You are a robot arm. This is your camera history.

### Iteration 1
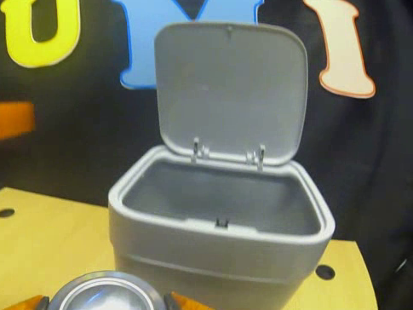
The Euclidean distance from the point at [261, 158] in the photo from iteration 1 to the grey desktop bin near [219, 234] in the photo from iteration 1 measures 18.2 cm.

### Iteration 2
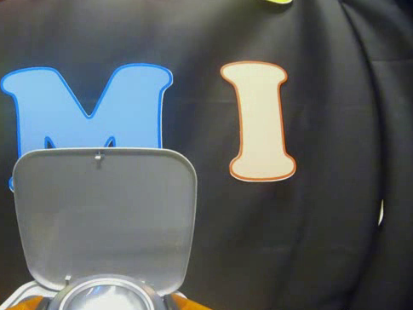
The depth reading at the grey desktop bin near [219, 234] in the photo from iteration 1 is 16.8 cm.

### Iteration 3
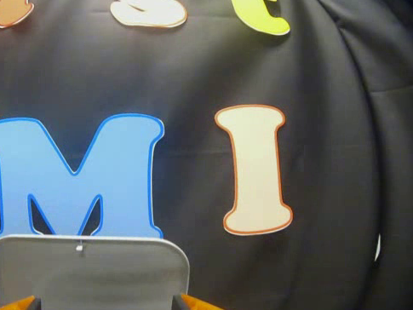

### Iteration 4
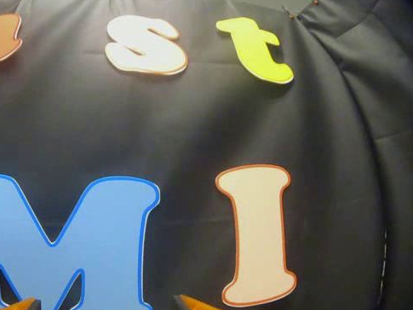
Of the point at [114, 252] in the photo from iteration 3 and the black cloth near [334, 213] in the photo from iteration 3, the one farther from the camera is the black cloth near [334, 213] in the photo from iteration 3.
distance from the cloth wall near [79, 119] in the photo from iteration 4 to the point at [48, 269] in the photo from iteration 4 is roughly 27.9 cm
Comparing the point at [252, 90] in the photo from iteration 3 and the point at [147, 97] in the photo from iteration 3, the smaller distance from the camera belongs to the point at [147, 97] in the photo from iteration 3.
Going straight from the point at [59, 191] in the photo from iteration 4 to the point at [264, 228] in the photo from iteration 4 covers 34.7 cm.
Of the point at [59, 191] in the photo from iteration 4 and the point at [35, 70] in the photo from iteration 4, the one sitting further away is the point at [35, 70] in the photo from iteration 4.
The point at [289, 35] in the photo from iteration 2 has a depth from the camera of 60.6 cm.
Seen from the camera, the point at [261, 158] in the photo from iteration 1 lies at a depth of 33.2 cm.
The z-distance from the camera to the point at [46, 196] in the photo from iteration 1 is 60.2 cm.
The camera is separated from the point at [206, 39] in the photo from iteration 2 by 54.3 cm.
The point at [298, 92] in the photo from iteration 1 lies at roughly 30.5 cm from the camera.
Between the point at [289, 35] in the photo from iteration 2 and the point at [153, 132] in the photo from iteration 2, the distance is 45.0 cm.
